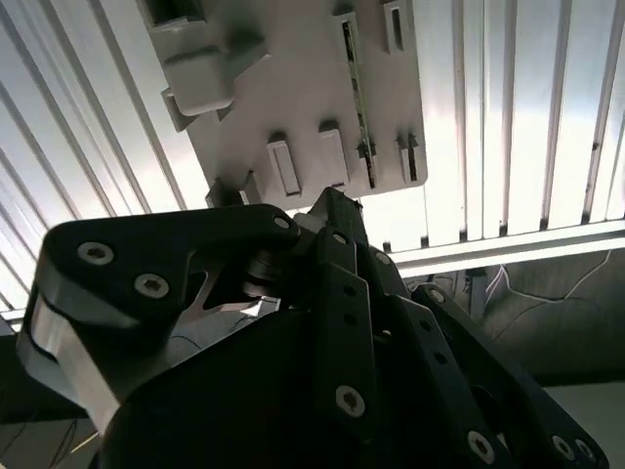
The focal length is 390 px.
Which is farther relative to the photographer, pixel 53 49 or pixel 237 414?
pixel 53 49

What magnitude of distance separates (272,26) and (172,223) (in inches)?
10.31

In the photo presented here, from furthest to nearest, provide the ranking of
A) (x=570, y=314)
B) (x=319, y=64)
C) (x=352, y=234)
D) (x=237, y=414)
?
(x=570, y=314), (x=319, y=64), (x=352, y=234), (x=237, y=414)

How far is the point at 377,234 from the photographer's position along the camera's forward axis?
409mm

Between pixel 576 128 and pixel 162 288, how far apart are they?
386 millimetres

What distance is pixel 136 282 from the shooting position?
74 millimetres

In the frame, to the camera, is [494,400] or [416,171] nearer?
[494,400]

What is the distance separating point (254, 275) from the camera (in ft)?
0.368

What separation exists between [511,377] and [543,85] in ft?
1.020

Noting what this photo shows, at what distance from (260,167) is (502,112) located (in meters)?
0.221

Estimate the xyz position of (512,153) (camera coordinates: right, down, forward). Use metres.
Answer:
(0.184, -0.071, 0.352)

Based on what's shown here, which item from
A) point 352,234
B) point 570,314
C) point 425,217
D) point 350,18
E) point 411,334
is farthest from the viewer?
point 570,314

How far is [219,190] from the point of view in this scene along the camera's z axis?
36.8 cm

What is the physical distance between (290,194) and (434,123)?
0.144m

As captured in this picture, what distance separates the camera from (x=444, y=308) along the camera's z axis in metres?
0.118

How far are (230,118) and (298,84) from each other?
0.219 ft

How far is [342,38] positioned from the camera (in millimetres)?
284

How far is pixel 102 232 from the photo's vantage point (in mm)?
80

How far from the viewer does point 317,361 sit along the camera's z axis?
0.233 ft

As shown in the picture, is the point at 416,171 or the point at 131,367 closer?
the point at 131,367

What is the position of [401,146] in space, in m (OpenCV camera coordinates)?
(0.078, -0.074, 0.334)

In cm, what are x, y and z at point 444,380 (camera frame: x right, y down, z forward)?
(2.7, 3.0, 7.9)

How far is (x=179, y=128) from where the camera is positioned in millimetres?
308
